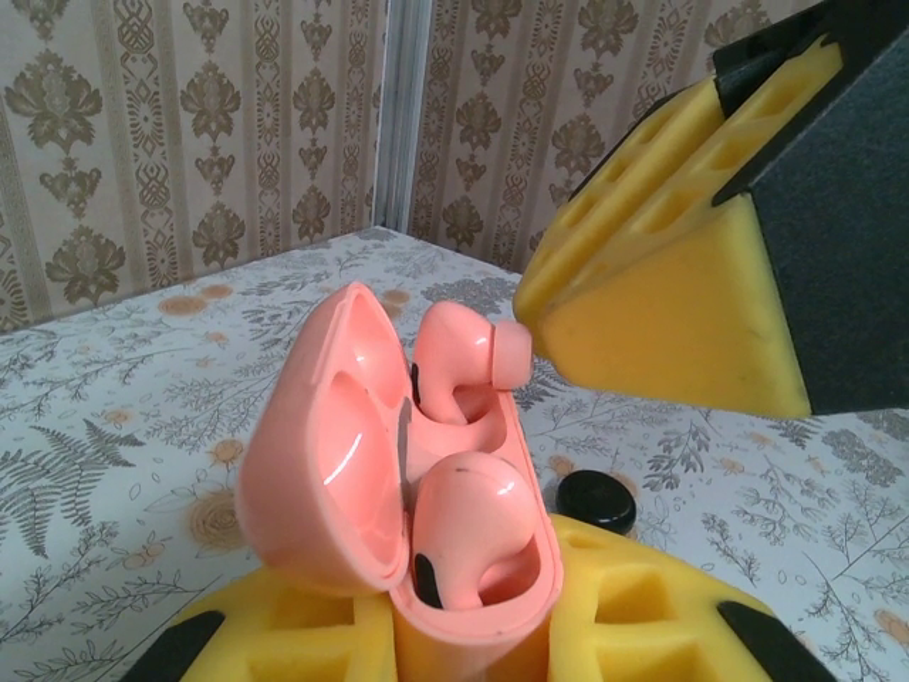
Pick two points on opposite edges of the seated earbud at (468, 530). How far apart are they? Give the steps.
Actual size ≈ 1.4 cm
Edges: (412, 530), (533, 530)
Size in the image = 533 - 412 = 121 px
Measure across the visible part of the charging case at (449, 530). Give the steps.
Actual size ≈ 3.9 cm
Edges: (276, 385), (549, 614)
Size in the image = √((549 - 276)² + (614 - 385)²) = 356 px
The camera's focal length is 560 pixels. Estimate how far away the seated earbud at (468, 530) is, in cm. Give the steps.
Depth = focal length × actual size / size in the image = 560 × 1.4 / 121 = 6.5 cm
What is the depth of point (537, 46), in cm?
65.4
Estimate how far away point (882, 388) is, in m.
0.080
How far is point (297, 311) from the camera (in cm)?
52.6
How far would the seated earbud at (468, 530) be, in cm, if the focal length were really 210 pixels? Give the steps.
Depth = focal length × actual size / size in the image = 210 × 1.4 / 121 = 2.4 cm
